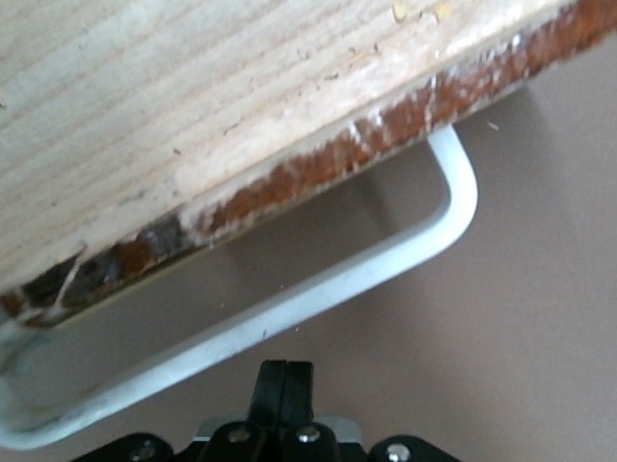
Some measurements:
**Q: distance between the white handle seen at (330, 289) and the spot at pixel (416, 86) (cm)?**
roughly 6.8cm

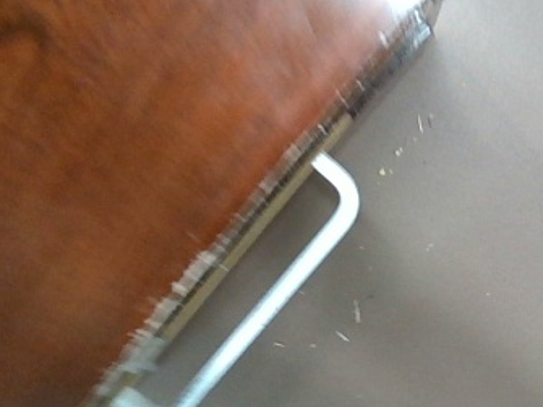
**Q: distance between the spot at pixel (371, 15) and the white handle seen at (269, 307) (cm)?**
roughly 17.4cm

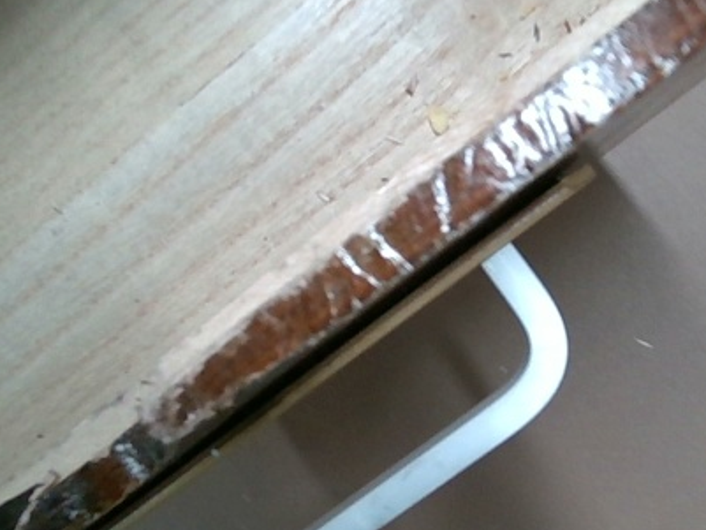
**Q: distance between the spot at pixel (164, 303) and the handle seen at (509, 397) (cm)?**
roughly 11.0cm

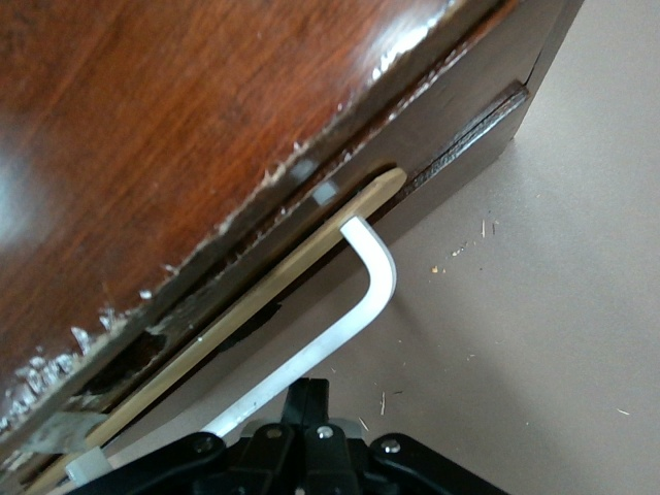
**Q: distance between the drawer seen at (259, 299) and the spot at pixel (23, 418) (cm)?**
roughly 7.2cm

